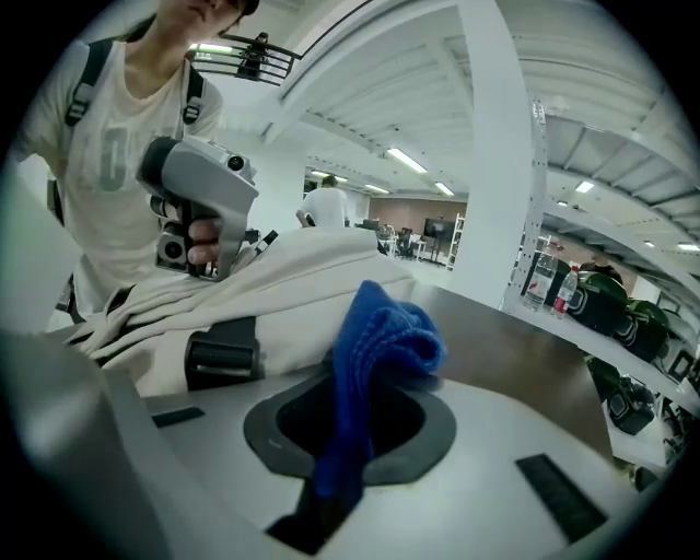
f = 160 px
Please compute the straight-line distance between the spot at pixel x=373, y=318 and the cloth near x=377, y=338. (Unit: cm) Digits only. 1.1
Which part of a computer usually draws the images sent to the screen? The graphics processor (GPU)
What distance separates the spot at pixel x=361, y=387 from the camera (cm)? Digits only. 8.3
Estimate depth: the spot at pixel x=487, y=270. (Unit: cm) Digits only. 50.5
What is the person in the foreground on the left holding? A grey handheld device
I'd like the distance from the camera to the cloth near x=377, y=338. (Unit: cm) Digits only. 8.5
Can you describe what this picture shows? A fisheye view of a large white indoor workspace shows a blue cloth in front of the camera, a person with a handheld device on the left, and shelves of equipment on the right.
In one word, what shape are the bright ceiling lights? Rectangular
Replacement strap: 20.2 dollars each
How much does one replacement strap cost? One replacement strap costs 20.2 dollars.
